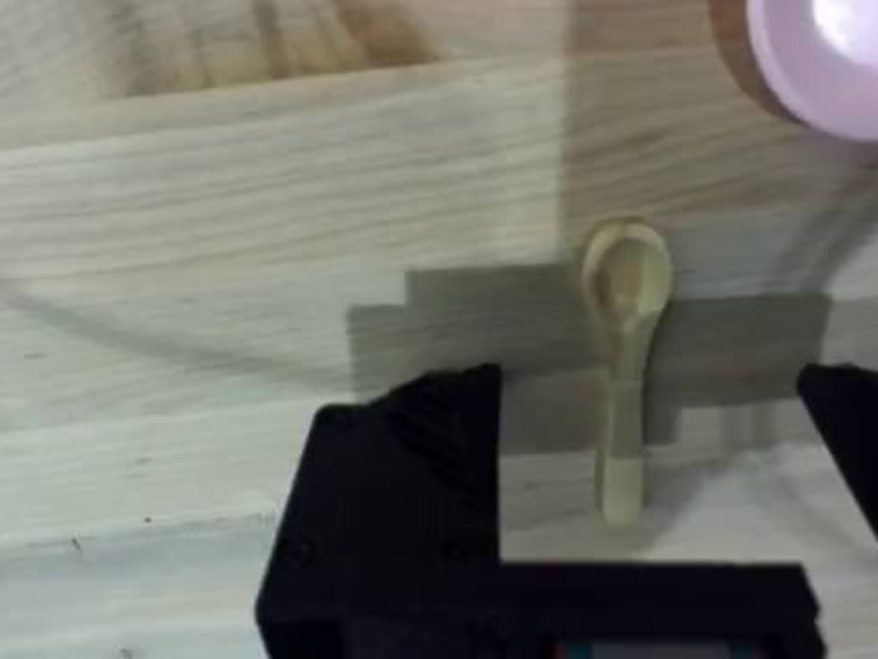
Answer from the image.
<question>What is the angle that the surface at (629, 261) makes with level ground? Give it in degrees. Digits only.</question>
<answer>7</answer>
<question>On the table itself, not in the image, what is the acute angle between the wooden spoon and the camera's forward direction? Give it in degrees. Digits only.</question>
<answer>5</answer>
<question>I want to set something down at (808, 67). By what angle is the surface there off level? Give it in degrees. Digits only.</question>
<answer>31</answer>
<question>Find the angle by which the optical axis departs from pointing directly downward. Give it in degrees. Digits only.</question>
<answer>29</answer>
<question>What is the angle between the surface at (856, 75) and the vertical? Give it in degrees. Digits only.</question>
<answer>76</answer>
